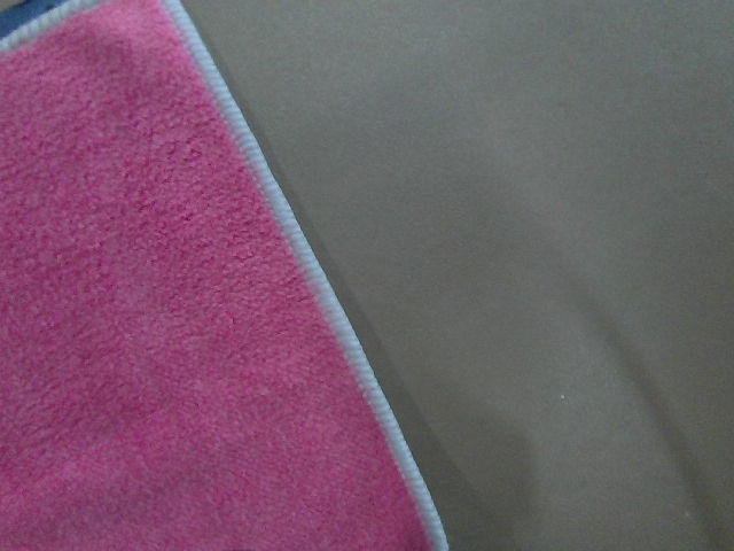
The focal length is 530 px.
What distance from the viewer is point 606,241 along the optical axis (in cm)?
16.5

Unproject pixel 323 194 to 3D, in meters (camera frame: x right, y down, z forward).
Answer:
(-0.014, -0.025, 0.167)

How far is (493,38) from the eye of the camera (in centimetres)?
16.6

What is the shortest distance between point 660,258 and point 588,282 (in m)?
0.023

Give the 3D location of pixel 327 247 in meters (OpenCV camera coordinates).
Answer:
(-0.013, -0.008, 0.167)

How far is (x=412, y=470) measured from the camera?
162 millimetres

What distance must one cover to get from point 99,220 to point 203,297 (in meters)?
0.040

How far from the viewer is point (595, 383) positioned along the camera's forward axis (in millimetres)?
165

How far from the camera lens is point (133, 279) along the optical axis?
0.165m

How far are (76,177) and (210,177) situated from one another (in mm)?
42

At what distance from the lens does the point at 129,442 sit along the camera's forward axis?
0.165 m

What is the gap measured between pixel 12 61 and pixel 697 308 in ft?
0.750

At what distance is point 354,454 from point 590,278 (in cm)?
9.1

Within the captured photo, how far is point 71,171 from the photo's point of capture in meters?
0.165

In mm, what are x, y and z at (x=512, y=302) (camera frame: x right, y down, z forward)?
(45, 9, 166)

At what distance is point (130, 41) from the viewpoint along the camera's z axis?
165 millimetres

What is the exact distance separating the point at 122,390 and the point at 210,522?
0.049 meters

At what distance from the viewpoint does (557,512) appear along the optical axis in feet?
0.542
